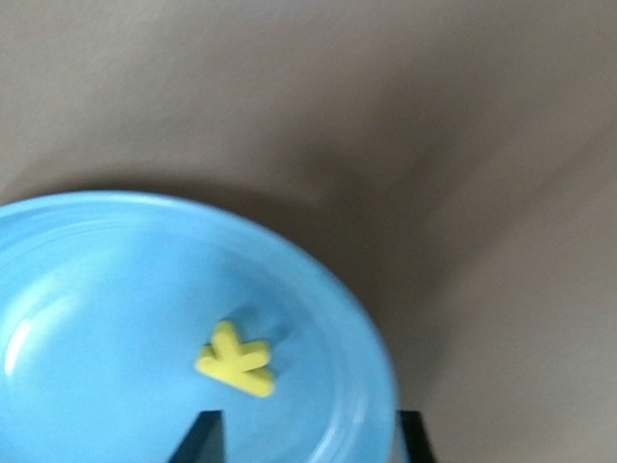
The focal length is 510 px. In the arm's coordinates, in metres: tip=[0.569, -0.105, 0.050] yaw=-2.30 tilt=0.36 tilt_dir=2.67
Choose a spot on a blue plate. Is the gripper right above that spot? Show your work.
Blue plate: at (61, 329)
Going straight down, the gripper lands at: (304, 347)
Error right in the picture ≈ -0.095 m
Error up in the picture ≈ 0.013 m
Picture right, in the arm's axes = (cos(yaw), sin(yaw)) = (cos(-2.30), sin(-2.30)) = (-0.666, -0.746)
Picture up, in the arm's axes = (-sin(yaw), cos(yaw)) = (0.746, -0.666)
Move = error right * picture right + error up * picture up = -0.095 * (-0.666, -0.746) + 0.013 * (0.746, -0.666) = (0.073, 0.062) m
Goal = tip + move = (0.569, -0.105) + (0.073, 0.062) = (0.642, -0.043) m
Distance to move = sqrt(0.073^2 + 0.062^2) = 0.096 m
Lined up (within 0.02 m)? 0.096 >= 0.02, so no
